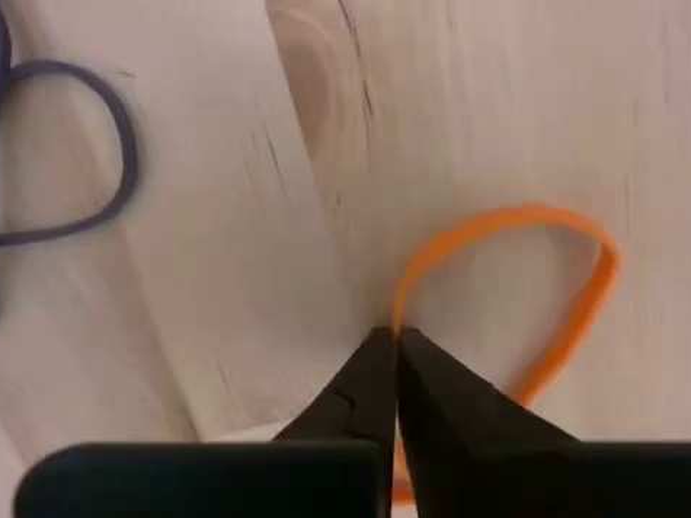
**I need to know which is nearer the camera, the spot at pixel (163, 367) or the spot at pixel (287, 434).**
the spot at pixel (287, 434)

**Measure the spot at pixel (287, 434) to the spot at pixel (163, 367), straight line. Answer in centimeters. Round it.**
5 centimetres

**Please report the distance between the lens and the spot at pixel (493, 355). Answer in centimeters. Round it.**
10 centimetres

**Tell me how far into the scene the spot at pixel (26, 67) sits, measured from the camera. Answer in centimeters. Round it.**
9 centimetres

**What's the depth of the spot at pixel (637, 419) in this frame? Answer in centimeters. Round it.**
11 centimetres

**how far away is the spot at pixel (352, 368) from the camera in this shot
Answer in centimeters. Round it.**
8 centimetres

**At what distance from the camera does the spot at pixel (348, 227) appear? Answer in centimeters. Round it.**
9 centimetres

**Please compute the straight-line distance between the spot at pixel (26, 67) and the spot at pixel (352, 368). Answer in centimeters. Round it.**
8 centimetres

